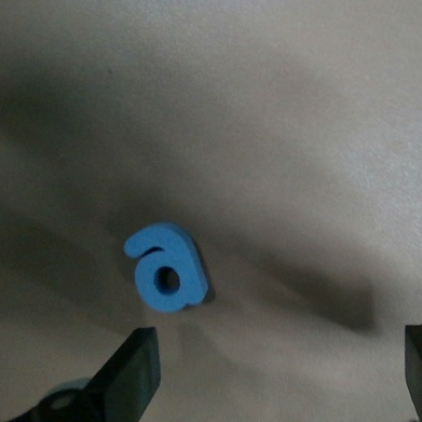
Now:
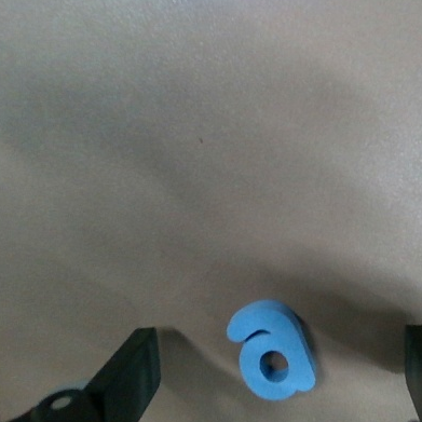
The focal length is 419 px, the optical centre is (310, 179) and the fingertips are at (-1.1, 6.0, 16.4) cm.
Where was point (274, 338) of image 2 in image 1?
[167, 254]
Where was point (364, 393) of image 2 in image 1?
[262, 319]
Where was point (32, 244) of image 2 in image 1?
out of view
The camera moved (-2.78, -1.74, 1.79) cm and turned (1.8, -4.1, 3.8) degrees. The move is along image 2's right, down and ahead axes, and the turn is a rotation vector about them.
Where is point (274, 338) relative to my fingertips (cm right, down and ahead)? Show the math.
Match in image 1: (167, 254)
Lens distortion: small
With the camera's turn undone = (167, 254) rotated by (-1.8, 4.1, -3.8) degrees = (205, 274)
Parallax in x = 205 - 274 = -69 px
Pixels from centre = 205 - 310 = -105 px
Depth = (focal length × move right - pixels from centre × move ahead) / parallax = (419 × (-2.78) - (-105) × 1.79) / (-69) = (-1164.82 - (-187.95)) / (-69) = -976.87 / (-69) = 14.2 cm
Right of the camera = (x - centre x) × depth / focal length = (274 - 310) × 14.2 / 419 = -1.2 cm
Down from the camera = (y - centre y) × depth / focal length = (338 - 179) × 14.2 / 419 = 5.4 cm
Offset = (right, down, depth) - fingertips = (-1.2, 5.4, 14.2) - (-1.1, 6.0, 16.4) = (-0.1, -0.6, -2.2) cm
Between the fingers? yes
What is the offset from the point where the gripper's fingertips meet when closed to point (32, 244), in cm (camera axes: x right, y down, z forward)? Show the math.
Match in image 1: out of view, so can't triangulate
Depth ≈ 15.0 cm
Right of the camera = (x - centre x) × depth / focal length = (32 - 310) × 15.0 / 419 = -10.0 cm
Down from the camera = (y - centre y) × depth / focal length = (244 - 179) × 15.0 / 419 = 2.3 cm
Offset = (right, down, depth) - fingertips = (-10.0, 2.3, 15.0) - (-1.1, 6.0, 16.4) = (-8.9, -3.7, -1.4) cm
Between the fingers? no
